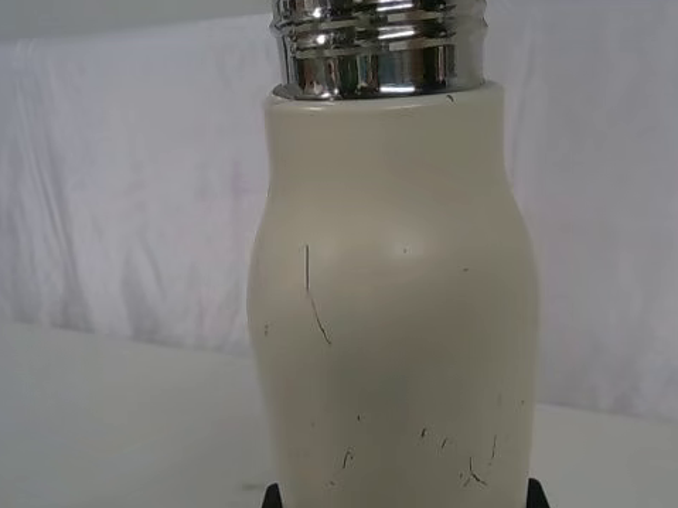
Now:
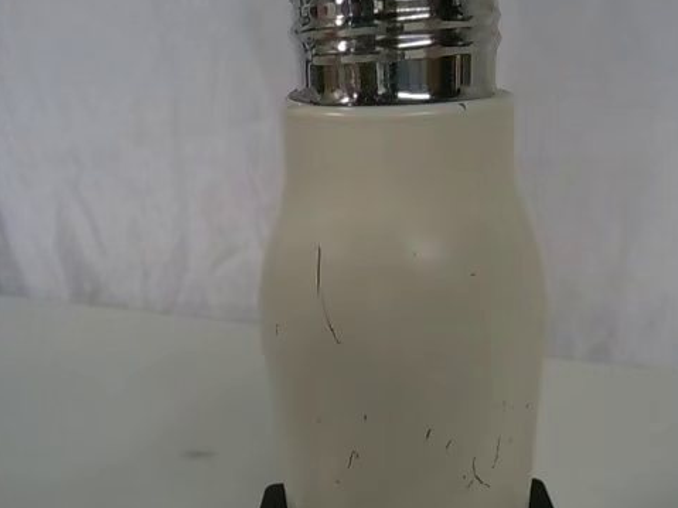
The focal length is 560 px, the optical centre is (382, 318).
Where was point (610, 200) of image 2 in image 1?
[630, 264]
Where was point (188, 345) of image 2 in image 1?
[238, 385]
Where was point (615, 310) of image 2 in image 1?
[635, 365]
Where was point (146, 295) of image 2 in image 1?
[199, 333]
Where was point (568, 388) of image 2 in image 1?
[586, 440]
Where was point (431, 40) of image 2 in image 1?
moved
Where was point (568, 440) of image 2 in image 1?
[582, 490]
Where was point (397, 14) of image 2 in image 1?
moved
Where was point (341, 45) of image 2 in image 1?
moved
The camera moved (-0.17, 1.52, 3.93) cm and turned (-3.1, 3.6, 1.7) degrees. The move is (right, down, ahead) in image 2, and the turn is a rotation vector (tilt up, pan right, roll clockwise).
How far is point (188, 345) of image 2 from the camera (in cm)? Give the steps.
In image 1: (238, 385)
Lens distortion: small
With the camera's turn undone = (238, 385) rotated by (3.1, -3.6, -1.7) degrees = (202, 360)
Disparity in y = 360 − 345 = 15 px
Pixels from centre = 360 − 318 = 42 px
Depth = (focal length × move down − pixels from centre × move ahead) ÷ disparity = (560 × 1.52 − 42 × 3.93) ÷ 15 = (851.2 − 165.06) ÷ 15 = 686.14 ÷ 15 = 45.7 cm
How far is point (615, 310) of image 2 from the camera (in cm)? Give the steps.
In image 1: (635, 365)
Lens distortion: small
With the camera's turn undone = (635, 365) rotated by (3.1, -3.6, -1.7) degrees = (594, 327)
Disparity in x = 594 − 615 = -21 px
Pixels from centre = 594 − 382 = 212 px
Depth = (focal length × move right − pixels from centre × move ahead) ÷ disparity = (560 × (-0.17) − 212 × 3.93) ÷ (-21) = (-95.2 − 833.16) ÷ (-21) = -928.36 ÷ (-21) = 44.2 cm
